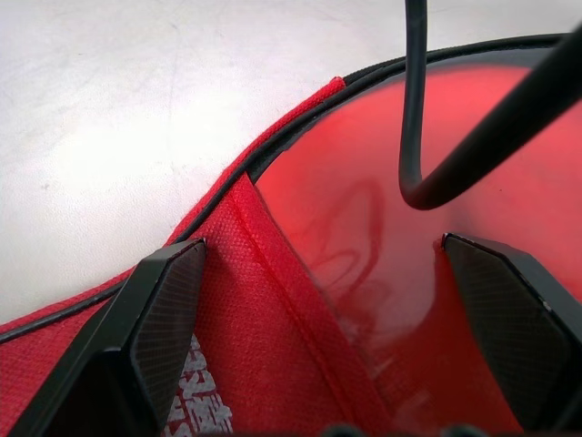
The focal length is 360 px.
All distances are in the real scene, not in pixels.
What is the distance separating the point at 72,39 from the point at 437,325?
19.3cm

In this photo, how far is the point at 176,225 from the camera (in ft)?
0.398

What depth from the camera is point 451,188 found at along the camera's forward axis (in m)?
0.070

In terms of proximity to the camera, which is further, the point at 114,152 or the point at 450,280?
the point at 114,152

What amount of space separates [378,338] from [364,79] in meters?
0.091

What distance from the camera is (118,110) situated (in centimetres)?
14.5

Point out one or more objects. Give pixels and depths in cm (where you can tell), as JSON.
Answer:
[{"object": "black cable", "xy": [413, 118]}, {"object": "table tennis paddle", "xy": [363, 299], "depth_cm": 9.6}]

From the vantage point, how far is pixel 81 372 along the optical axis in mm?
55

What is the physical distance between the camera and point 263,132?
124mm

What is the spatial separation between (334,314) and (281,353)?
0.017 meters

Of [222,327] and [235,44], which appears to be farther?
[235,44]

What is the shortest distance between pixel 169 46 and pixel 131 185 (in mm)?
70

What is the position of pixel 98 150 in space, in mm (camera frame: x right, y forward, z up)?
(-72, 137, 26)

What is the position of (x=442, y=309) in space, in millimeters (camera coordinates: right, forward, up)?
(41, 94, -24)

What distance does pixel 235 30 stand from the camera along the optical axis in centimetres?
16.0

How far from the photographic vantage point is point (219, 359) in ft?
0.300

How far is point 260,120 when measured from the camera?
5.43 inches

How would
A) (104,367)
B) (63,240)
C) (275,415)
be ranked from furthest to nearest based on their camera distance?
(63,240) → (275,415) → (104,367)
